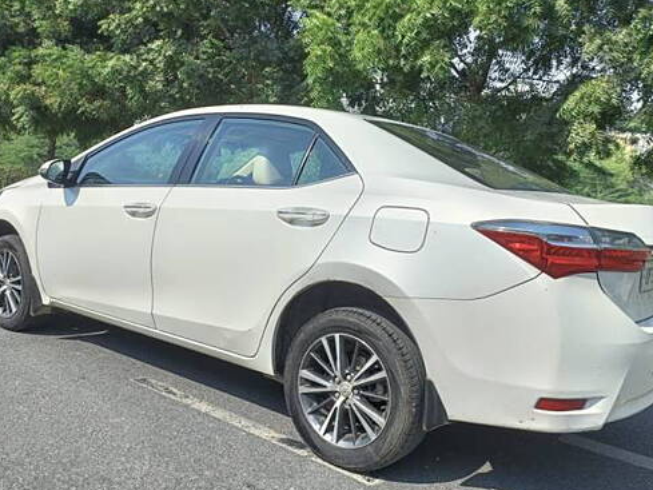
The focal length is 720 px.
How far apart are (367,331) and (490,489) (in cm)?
91

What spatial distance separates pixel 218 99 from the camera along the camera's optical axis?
45.3ft

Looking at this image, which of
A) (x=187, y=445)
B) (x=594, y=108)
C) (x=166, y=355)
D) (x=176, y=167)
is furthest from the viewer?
(x=594, y=108)

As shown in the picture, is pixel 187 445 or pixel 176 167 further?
pixel 176 167

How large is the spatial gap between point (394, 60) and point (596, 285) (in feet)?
22.7

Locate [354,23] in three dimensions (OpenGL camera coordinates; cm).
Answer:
(38, 300, -985)

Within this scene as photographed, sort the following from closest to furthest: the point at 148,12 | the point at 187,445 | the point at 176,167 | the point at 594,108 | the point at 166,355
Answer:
the point at 187,445
the point at 176,167
the point at 166,355
the point at 594,108
the point at 148,12

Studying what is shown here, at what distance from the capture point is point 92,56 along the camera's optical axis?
14.5 m

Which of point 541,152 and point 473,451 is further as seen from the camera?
point 541,152

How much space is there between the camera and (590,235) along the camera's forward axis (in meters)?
2.88

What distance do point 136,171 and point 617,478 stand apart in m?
3.13

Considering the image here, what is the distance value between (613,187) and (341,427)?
18253 mm

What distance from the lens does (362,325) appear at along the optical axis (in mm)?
3141

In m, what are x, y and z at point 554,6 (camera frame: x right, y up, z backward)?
(2.73, 2.86, -8.76)

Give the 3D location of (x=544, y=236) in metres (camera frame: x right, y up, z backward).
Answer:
(0.84, 0.03, -2.83)

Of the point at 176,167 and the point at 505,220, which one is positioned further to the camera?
the point at 176,167

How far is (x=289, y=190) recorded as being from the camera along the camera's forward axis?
3.54 metres

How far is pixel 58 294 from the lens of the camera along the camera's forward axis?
4.78m

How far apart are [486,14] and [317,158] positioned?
5.74 m

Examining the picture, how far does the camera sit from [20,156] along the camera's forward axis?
44976 mm

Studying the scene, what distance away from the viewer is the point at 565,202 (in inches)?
124

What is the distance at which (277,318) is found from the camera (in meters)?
3.47

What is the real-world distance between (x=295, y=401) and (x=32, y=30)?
1739 cm
